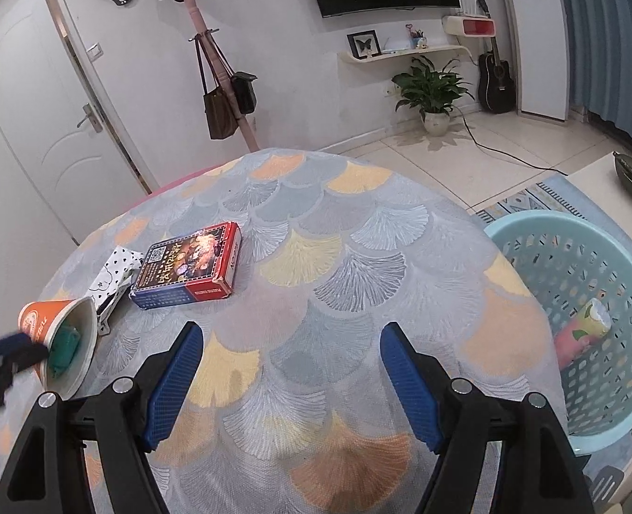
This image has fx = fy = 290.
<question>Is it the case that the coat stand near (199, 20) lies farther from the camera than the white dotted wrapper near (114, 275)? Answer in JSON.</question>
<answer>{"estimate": true}</answer>
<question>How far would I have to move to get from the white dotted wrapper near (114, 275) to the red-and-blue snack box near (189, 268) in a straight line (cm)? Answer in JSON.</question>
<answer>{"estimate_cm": 10.9}</answer>
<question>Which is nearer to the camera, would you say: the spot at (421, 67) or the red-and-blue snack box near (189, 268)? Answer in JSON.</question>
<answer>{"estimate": "red-and-blue snack box near (189, 268)"}</answer>
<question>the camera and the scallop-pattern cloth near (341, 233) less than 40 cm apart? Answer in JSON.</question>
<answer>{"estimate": true}</answer>
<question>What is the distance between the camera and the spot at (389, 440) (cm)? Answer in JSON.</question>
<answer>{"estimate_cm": 10.7}</answer>
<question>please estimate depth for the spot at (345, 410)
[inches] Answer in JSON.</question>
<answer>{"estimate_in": 4.8}</answer>
